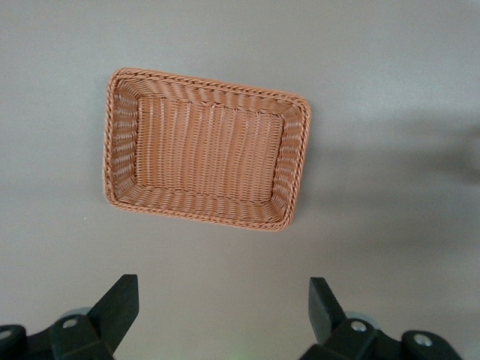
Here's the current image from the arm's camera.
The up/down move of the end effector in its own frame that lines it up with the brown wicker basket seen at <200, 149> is 9.2 cm up.
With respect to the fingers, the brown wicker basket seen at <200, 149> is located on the left.
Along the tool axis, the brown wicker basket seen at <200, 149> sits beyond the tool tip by 40.6 cm.
